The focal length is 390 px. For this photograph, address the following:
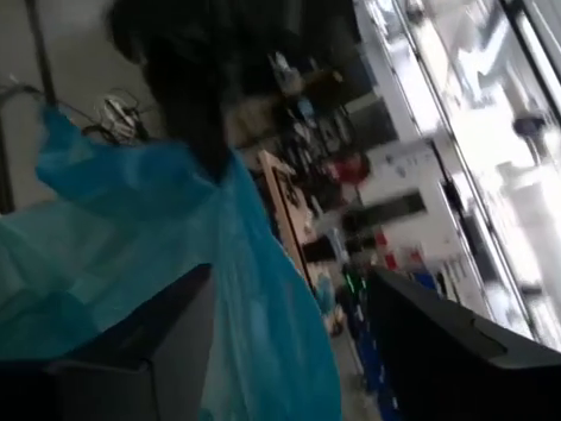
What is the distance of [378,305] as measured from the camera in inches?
3.62

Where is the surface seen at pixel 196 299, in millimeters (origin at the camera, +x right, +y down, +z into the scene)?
(-18, 19, 78)

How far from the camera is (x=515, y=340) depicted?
63mm

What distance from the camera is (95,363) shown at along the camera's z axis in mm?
52

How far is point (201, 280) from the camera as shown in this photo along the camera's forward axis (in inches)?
3.45

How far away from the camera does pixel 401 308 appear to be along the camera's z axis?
8.1 cm

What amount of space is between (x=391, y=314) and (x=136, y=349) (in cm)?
5.5

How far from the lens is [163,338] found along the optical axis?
0.061 m

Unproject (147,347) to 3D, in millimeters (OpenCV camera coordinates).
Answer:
(-21, 22, 58)

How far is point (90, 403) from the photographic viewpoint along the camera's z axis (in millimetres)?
40

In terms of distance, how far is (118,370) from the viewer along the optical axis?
0.151ft

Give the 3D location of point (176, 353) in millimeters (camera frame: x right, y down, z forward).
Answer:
(-19, 26, 67)

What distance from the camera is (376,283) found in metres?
0.093
